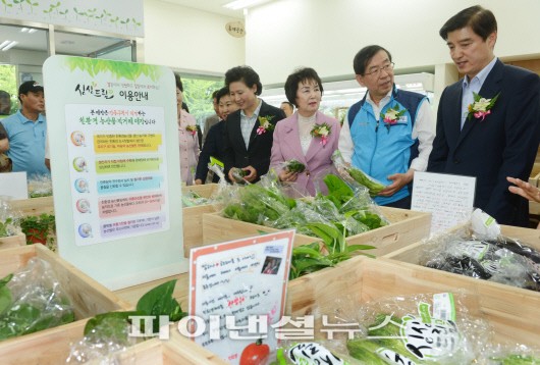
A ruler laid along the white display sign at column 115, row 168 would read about 59 cm.
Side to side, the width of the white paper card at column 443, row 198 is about 19 cm.
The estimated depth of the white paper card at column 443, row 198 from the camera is 184 cm.
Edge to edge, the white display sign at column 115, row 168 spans 33 cm.
